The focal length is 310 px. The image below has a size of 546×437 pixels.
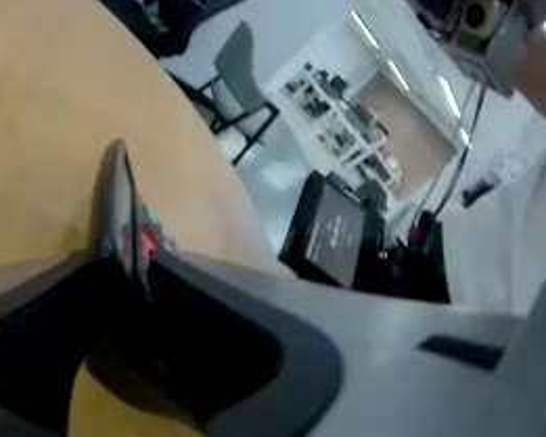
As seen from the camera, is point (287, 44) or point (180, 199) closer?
point (180, 199)

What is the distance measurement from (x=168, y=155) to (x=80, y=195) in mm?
120

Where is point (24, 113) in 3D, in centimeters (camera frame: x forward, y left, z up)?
(15.0, 15.3, 5.8)

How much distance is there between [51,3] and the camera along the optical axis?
0.231m

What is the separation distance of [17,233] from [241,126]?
1375 millimetres

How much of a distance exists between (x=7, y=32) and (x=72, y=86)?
7.6cm

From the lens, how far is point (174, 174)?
10.63 inches

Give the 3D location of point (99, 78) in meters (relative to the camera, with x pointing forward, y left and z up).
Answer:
(0.242, 0.155, 0.125)

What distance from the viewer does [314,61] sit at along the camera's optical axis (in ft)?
16.589

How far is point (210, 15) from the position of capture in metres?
1.371

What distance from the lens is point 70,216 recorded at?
156 mm

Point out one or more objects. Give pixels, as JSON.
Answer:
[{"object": "calculator", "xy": [118, 199]}]

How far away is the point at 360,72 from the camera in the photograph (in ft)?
16.646

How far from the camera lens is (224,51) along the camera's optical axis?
4.429ft

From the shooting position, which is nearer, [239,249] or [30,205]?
[30,205]

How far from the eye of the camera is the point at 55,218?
0.481 ft

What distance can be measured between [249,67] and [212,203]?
114.8cm

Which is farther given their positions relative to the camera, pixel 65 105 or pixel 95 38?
pixel 95 38
